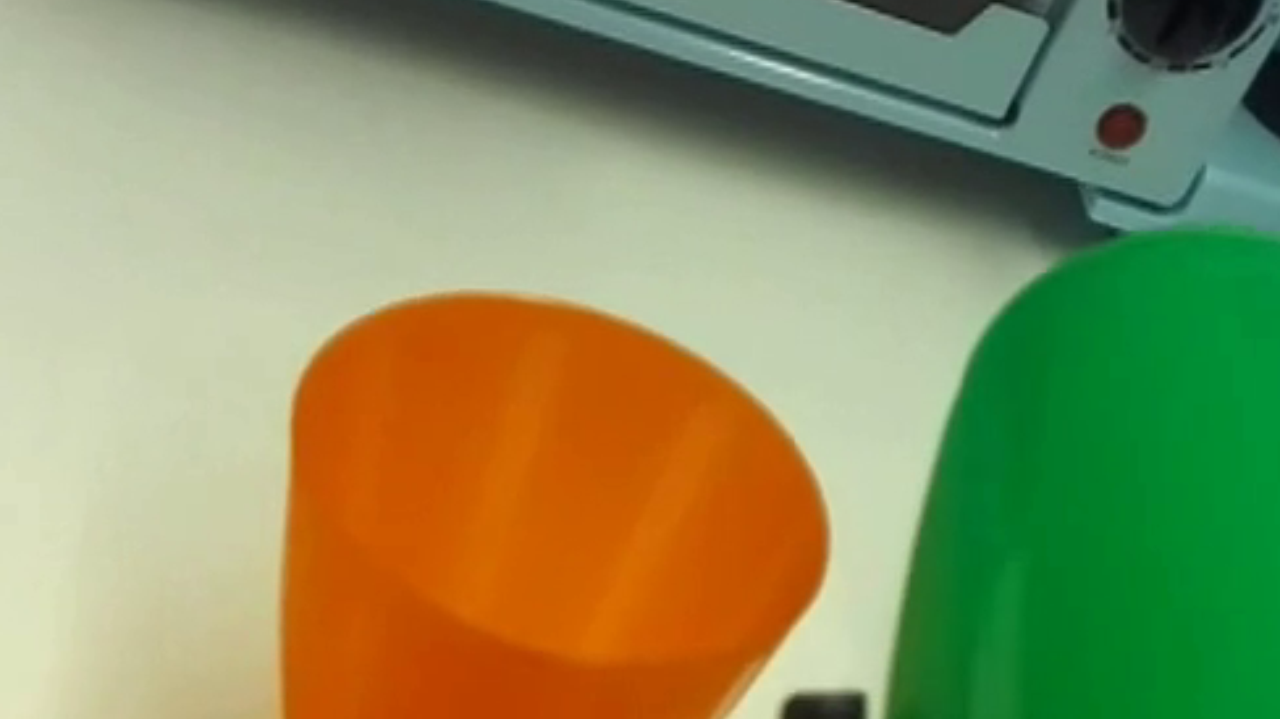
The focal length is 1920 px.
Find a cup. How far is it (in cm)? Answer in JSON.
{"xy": [557, 528], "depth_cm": 30.4}
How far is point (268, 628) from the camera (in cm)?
32.4
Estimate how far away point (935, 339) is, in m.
0.468
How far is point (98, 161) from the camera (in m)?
0.394
